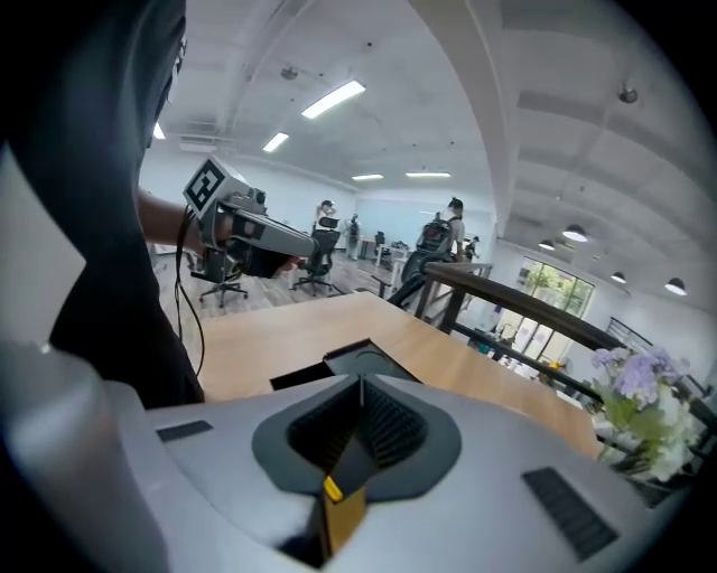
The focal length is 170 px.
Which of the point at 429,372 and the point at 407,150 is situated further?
the point at 407,150

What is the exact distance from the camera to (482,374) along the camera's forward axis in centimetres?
45.6

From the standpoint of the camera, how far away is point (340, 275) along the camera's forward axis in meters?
3.933

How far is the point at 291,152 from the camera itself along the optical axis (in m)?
4.250

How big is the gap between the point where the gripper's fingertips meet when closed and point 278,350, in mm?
407

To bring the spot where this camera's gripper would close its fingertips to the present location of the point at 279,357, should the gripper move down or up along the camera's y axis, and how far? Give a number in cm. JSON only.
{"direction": "down", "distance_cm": 12.9}

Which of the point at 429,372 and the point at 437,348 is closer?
the point at 429,372

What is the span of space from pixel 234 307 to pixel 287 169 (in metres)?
4.796

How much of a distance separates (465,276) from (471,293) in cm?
7.6

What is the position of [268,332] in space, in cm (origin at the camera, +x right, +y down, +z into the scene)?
(-29.3, 13.8, 48.6)

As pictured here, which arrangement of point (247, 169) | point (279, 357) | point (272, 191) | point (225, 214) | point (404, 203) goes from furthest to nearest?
point (404, 203) → point (272, 191) → point (247, 169) → point (279, 357) → point (225, 214)

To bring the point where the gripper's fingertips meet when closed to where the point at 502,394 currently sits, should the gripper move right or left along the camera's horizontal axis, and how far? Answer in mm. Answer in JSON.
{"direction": "right", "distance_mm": 436}

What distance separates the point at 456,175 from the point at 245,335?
20.024 feet

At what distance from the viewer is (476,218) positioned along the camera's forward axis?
167.78 inches

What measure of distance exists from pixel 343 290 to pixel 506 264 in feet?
18.770

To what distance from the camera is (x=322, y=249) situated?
2.471 metres

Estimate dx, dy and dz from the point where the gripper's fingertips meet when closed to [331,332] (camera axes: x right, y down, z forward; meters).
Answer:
(-0.095, 0.096, 0.453)

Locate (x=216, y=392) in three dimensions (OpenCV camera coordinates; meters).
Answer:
(-0.305, 0.219, 0.258)

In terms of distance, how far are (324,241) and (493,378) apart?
2.433m

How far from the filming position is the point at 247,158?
3509mm

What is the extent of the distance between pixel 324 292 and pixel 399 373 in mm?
2659

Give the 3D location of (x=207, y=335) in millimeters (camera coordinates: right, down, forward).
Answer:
(-458, 138, 393)

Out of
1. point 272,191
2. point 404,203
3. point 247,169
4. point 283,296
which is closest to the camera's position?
point 283,296

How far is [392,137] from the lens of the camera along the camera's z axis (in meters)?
3.471

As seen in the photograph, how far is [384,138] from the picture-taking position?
11.705ft

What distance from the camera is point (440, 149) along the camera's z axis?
3466 millimetres

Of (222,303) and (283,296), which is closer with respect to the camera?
(222,303)
